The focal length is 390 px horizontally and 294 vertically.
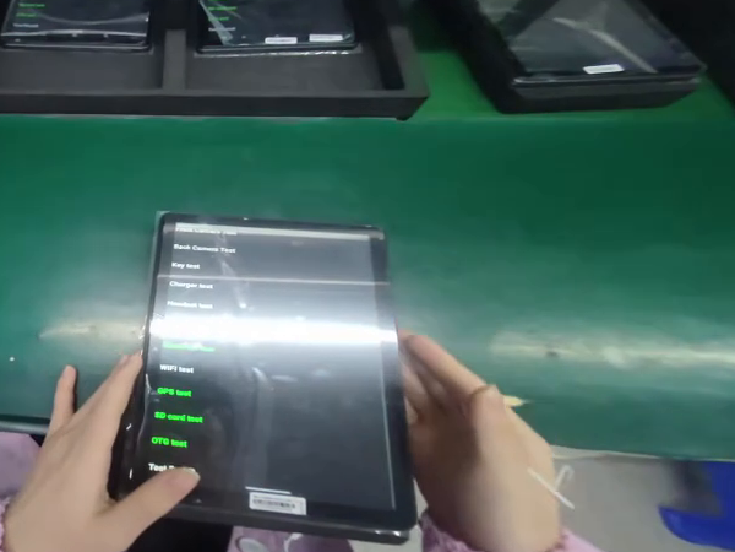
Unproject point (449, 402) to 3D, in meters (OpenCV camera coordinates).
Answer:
(0.042, 0.099, 0.302)

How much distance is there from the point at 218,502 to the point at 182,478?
2.32 inches

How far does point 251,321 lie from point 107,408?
116mm

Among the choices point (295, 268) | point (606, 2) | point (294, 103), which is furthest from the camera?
point (606, 2)

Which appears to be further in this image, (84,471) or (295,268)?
(295,268)

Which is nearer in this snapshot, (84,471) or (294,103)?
(84,471)

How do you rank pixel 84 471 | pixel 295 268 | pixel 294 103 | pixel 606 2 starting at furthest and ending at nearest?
pixel 606 2
pixel 294 103
pixel 295 268
pixel 84 471

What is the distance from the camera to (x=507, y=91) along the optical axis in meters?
0.477

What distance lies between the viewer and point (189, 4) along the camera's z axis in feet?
1.217

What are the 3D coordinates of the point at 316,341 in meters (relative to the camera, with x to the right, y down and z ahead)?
(-0.027, 0.055, 0.277)

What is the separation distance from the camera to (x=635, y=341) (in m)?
0.423

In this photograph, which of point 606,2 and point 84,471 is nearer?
point 84,471

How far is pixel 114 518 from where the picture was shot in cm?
16.2

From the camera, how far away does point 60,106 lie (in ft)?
0.862

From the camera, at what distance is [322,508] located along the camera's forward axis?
0.246 m

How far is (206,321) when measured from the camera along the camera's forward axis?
248 millimetres

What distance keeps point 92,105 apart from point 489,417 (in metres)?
0.392

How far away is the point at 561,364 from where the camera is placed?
1.284ft

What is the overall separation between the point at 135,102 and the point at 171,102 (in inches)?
1.28

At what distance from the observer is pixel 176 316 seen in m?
0.240

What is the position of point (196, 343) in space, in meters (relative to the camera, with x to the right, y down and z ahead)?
(-0.093, 0.059, 0.240)

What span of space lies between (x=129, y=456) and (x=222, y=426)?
0.061m

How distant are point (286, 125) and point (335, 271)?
182 millimetres
